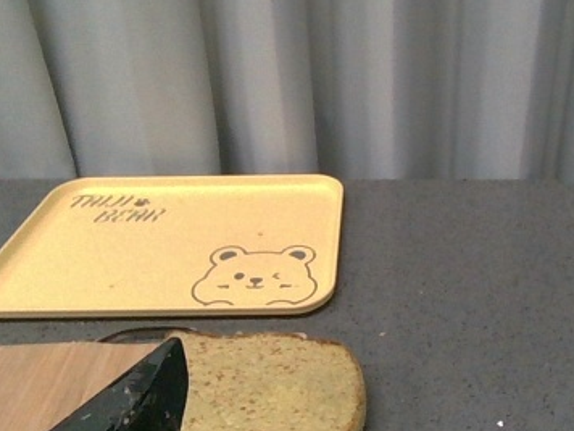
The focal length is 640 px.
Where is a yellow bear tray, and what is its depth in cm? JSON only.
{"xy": [123, 244], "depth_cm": 62.2}
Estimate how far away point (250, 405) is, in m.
0.402
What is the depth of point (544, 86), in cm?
68.8
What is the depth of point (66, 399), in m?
0.430
